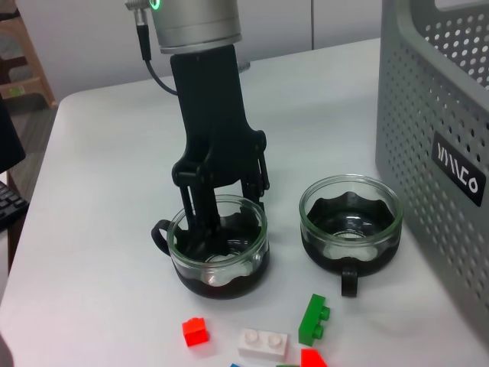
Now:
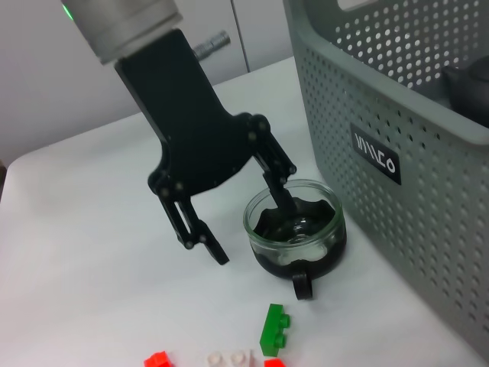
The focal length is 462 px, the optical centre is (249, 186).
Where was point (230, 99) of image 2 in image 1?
[292, 73]
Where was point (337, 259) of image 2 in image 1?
[385, 263]
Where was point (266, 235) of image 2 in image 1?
[316, 223]
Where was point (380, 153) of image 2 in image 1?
[463, 170]
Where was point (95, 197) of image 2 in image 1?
[146, 151]
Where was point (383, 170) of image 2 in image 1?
[463, 188]
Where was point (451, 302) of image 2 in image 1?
out of view
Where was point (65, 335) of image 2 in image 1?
[106, 282]
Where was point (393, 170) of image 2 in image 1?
[474, 190]
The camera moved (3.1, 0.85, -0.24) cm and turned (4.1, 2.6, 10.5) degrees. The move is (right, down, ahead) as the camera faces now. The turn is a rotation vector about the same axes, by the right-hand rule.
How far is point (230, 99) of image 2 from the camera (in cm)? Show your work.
In image 1: (292, 73)
Lens distortion: small
With the camera's turn undone = (292, 73) rotated by (-4.1, -2.6, -10.5) degrees = (253, 104)
Shift in x = 253 − 230 = 23 px
Pixels from centre = 253 − 249 = 4 px
Depth = (focal length × move right − pixels from centre × move ahead) / shift = (462 × 3.1 − 4 × (-0.24)) / 23 = (1432.2 − (-0.96)) / 23 = 1433.16 / 23 = 62.3 cm
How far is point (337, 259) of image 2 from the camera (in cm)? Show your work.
In image 1: (385, 263)
Lens distortion: small
With the camera's turn undone = (385, 263) rotated by (-4.1, -2.6, -10.5) degrees = (379, 272)
Shift in x = 379 − 337 = 42 px
Pixels from centre = 379 − 249 = 130 px
Depth = (focal length × move right − pixels from centre × move ahead) / shift = (462 × 3.1 − 130 × (-0.24)) / 42 = (1432.2 − (-31.2)) / 42 = 1463.4 / 42 = 34.8 cm
